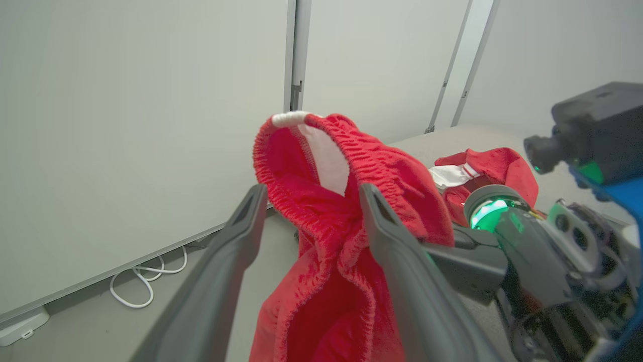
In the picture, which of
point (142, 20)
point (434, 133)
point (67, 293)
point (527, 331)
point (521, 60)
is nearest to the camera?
point (527, 331)

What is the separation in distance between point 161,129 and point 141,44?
175 millimetres

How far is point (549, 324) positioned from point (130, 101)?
0.652 metres

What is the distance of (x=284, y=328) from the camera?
0.110 metres

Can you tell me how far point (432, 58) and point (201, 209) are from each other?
4.072 feet

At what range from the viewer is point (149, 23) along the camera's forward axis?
453 millimetres

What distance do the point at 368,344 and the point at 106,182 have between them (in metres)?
0.630

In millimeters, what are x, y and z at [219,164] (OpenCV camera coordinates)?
(-287, -26, 681)

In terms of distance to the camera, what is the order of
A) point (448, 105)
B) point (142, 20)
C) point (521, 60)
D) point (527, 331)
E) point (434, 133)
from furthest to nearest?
point (448, 105) > point (521, 60) > point (434, 133) > point (142, 20) > point (527, 331)

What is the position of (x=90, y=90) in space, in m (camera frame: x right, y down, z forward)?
(-0.431, -0.154, 0.433)

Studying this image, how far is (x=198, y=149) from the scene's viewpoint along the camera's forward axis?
62.4 cm

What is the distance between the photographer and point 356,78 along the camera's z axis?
3.007 ft

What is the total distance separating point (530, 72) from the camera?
3.645 ft

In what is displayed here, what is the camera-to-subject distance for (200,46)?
530mm

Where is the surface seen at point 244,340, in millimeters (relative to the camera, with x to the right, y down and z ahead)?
(-178, 385, 553)

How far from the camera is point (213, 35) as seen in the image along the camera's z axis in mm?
539

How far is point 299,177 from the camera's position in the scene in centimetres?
14.0

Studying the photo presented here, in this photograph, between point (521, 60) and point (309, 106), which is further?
point (521, 60)

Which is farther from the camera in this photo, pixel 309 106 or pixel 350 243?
pixel 309 106

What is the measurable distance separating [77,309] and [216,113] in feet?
1.951

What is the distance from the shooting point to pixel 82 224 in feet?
1.667

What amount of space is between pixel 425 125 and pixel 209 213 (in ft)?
4.363
